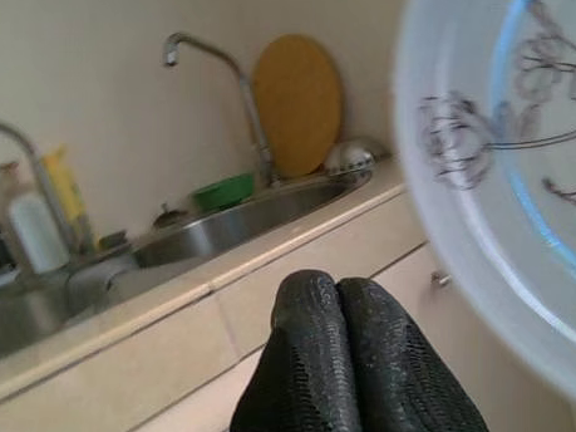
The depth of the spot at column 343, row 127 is 99 cm.
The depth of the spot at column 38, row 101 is 91 cm.
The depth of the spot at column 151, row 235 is 93 cm.
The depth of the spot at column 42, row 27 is 92 cm.
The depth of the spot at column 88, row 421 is 38 cm.
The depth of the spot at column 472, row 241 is 16 cm.
